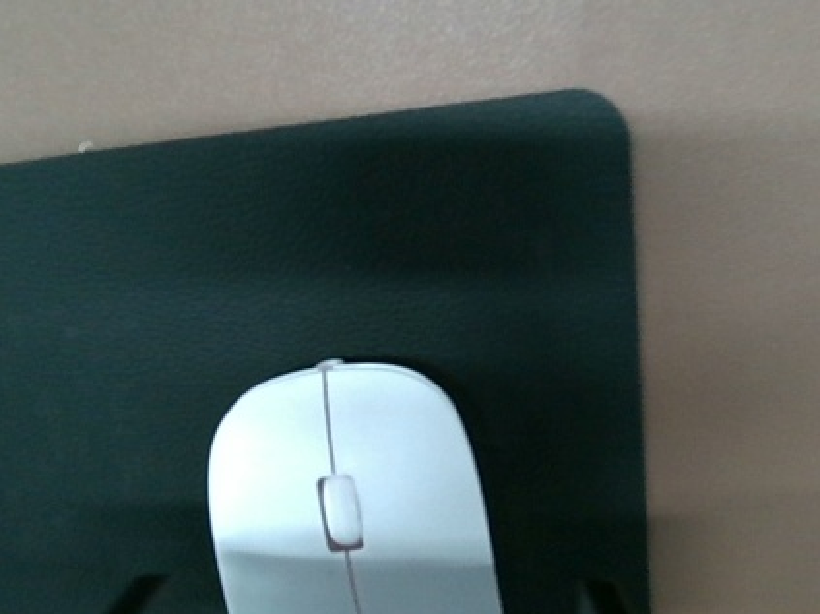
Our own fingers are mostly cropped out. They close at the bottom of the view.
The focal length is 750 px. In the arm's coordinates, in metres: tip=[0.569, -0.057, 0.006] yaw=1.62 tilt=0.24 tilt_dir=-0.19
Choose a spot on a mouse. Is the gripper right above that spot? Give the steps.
Mouse: pixel (351, 537)
Spot straight below the gripper: (377, 602)
Gap right in the picture ~ -0.005 m
Gap up in the picture ~ 0.016 m
Picture right, in the arm's axes = (cos(yaw), sin(yaw)) = (cos(1.62), sin(1.62)) = (-0.049, 0.999)
Picture up, in the arm's axes = (-sin(yaw), cos(yaw)) = (-0.999, -0.049)
Move = gap right * picture right + gap up * picture up = -0.005 * (-0.049, 0.999) + 0.016 * (-0.999, -0.049) = (-0.016, -0.006) m
Goal = tip + move = (0.569, -0.057) + (-0.016, -0.006) = (0.553, -0.063) m
Length of the move = sqrt((-0.016)**2 + (-0.006)**2) = 0.017 m
Lined up (within 0.02 m)? 0.017 < 0.02, so yes
